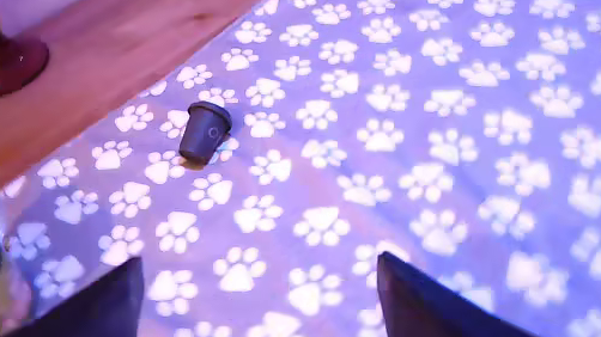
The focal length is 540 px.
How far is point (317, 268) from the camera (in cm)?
32.9
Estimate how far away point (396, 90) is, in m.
0.420
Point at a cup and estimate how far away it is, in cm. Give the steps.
Position in the image: (210, 123)
Opposite edges: (199, 163), (213, 104)
Apparent size = sqrt((213 - 199)^2 + (163 - 104)^2) = 61 px
Real size: about 4.4 cm
Distance = focal length * real size / apparent size = 540 * 4.4 / 61 = 39.0 cm
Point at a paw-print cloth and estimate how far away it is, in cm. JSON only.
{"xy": [417, 92], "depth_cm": 41.4}
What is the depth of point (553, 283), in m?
0.295
